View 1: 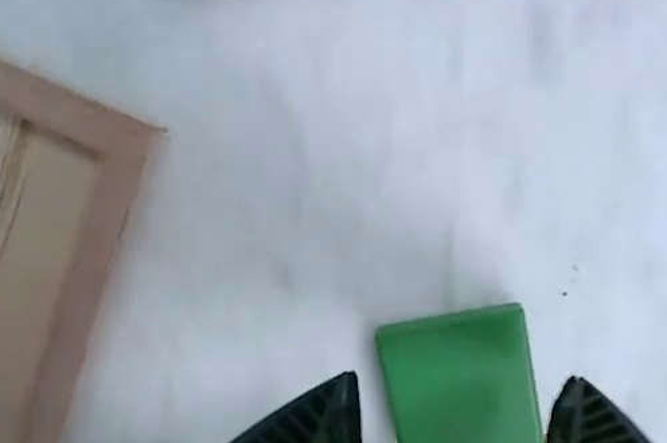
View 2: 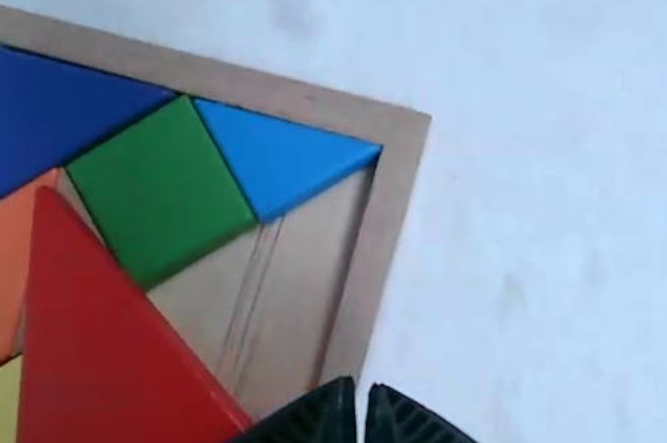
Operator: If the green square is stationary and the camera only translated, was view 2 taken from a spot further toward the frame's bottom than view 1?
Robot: yes
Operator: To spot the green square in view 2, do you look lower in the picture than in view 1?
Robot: no
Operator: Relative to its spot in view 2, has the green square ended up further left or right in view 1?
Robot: right
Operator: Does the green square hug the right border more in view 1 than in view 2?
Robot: yes
